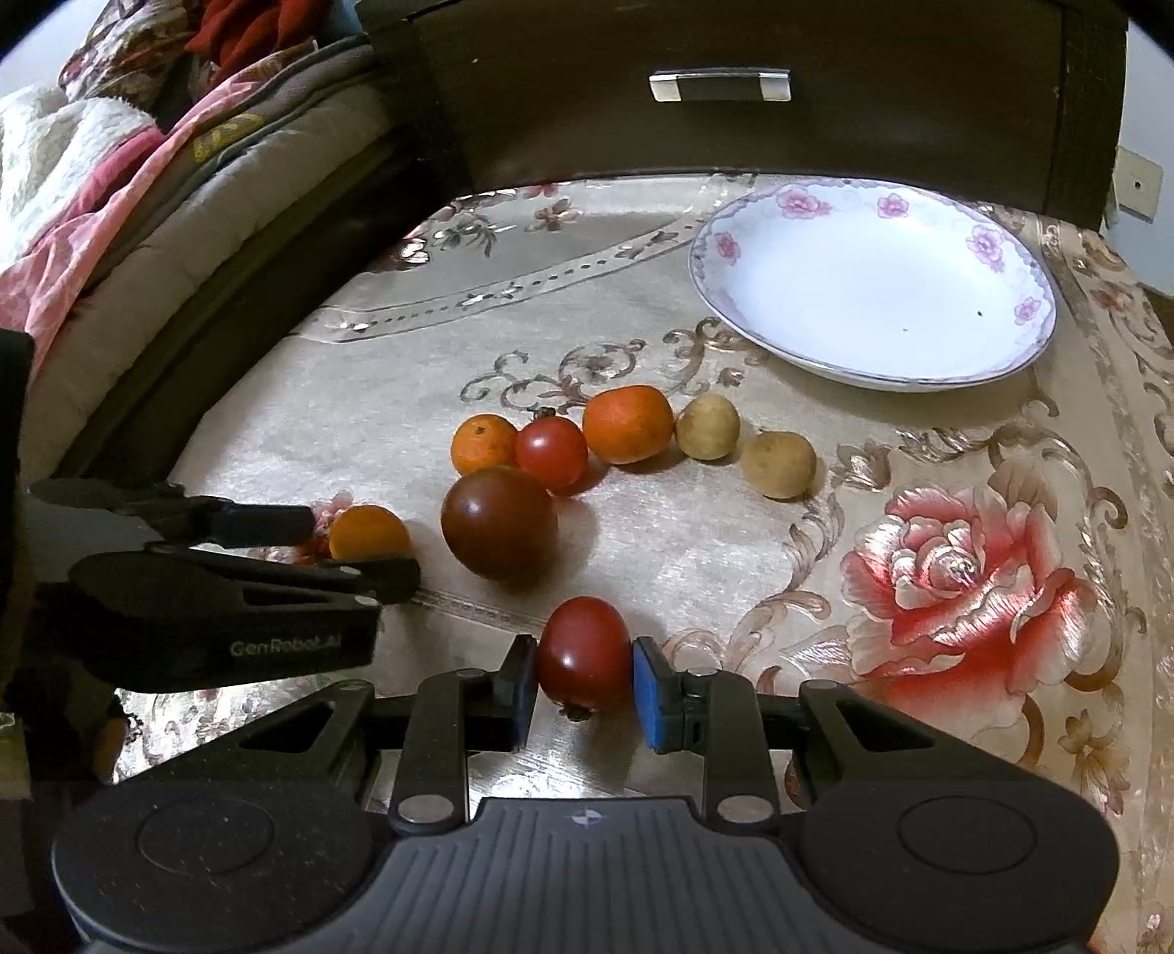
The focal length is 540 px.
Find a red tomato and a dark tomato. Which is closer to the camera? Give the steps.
Red tomato: at (552, 445), depth: about 20.1 cm
Dark tomato: at (585, 647), depth: about 13.1 cm
Compare the depths: 13.1 < 20.1
Closer: dark tomato
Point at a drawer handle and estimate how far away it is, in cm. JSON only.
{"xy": [727, 84], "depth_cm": 24.2}
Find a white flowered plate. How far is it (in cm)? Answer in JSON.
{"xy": [882, 286], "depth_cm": 22.3}
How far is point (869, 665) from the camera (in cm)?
14.6
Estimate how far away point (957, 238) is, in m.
0.21
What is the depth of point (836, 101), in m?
0.23
